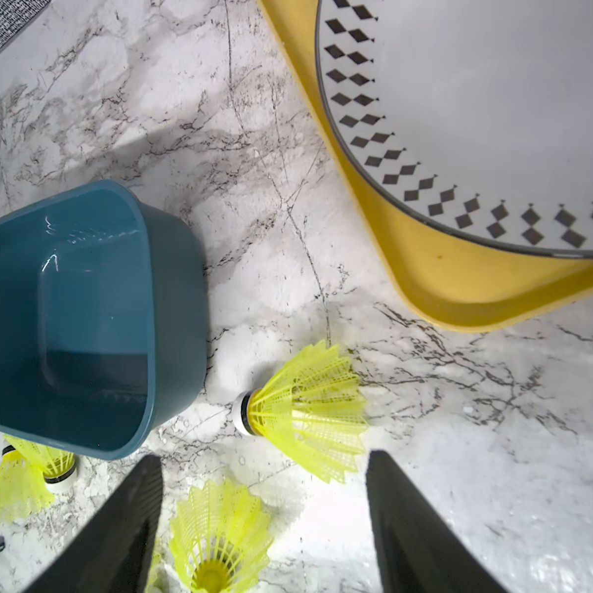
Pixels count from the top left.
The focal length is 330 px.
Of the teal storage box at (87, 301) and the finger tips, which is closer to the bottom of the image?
The finger tips.
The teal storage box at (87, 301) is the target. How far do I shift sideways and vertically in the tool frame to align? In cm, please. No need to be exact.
Left 17 cm and down 7 cm.
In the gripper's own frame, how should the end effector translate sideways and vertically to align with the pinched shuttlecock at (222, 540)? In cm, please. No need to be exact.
Left 3 cm and down 15 cm.
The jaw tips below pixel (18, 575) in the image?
No.
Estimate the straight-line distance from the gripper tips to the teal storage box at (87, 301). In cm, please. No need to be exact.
28 cm.
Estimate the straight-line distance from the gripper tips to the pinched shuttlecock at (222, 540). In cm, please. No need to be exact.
16 cm.
